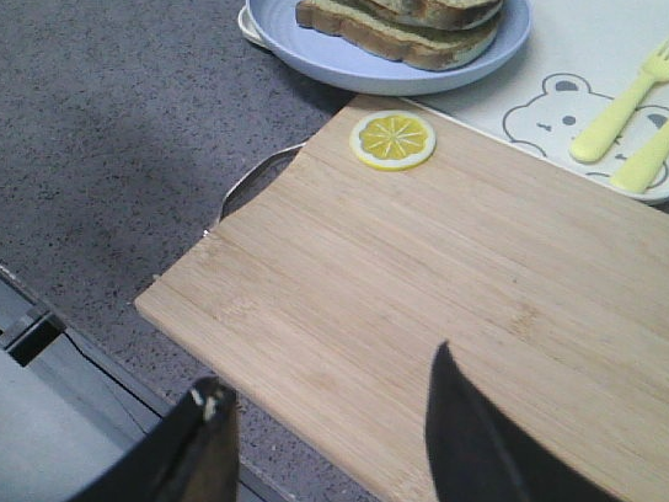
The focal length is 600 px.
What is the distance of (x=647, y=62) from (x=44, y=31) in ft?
1.678

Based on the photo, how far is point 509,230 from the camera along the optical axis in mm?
373

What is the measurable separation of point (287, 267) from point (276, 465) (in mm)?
113

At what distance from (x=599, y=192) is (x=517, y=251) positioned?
0.074 m

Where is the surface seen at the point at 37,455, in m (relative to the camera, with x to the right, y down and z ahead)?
(-0.576, 0.397, 1.167)

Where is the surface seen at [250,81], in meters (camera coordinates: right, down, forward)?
(-0.069, -0.138, 0.495)

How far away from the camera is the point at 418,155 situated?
1.342 ft

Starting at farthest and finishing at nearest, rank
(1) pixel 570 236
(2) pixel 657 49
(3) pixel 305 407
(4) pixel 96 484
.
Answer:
(2) pixel 657 49, (1) pixel 570 236, (3) pixel 305 407, (4) pixel 96 484

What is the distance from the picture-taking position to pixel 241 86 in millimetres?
492

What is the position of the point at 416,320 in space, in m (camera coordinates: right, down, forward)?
(0.045, 0.039, 0.337)

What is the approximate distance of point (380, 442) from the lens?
297 millimetres

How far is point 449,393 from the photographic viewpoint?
0.101 m

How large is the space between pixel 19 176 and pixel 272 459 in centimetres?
28.5

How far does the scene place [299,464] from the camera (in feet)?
1.010

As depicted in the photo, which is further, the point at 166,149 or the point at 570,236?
the point at 166,149

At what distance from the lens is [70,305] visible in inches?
14.56

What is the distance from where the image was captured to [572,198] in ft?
1.269

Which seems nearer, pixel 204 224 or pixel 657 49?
pixel 204 224

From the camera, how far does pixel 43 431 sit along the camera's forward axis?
1197 mm

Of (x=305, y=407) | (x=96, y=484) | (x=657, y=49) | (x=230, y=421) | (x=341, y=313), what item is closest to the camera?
(x=96, y=484)

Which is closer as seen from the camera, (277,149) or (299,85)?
(277,149)

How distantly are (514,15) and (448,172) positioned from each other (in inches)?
6.61

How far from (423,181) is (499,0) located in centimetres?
16.5
